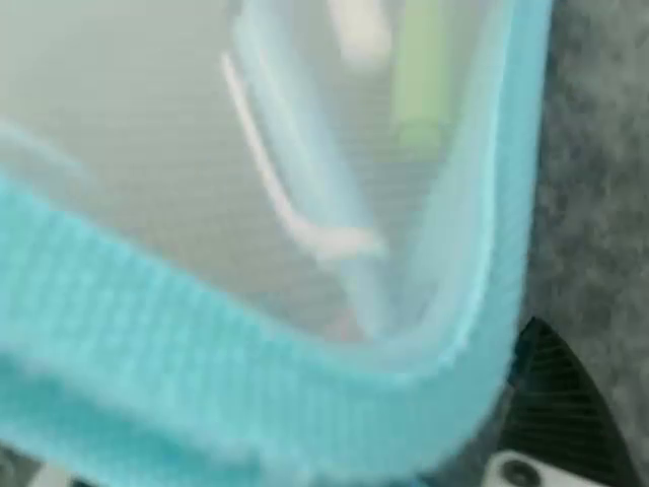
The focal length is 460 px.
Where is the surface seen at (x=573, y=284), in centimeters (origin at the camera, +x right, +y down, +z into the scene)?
(7.1, 1.2, 13.6)

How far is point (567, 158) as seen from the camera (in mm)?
142

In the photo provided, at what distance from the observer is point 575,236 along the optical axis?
0.14 meters

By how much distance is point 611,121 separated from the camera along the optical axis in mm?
142

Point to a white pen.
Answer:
[289, 193]

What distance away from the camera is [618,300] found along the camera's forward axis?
134 mm

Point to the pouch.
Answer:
(304, 334)

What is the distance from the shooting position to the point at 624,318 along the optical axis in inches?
5.24

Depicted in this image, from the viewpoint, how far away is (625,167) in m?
0.14

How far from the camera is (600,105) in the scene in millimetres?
143

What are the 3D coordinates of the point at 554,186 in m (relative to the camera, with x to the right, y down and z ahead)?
(0.068, -0.018, 0.141)

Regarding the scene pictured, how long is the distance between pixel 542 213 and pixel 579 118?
33 mm

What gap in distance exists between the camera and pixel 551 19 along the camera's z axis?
0.15 metres

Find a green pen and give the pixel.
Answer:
[421, 71]
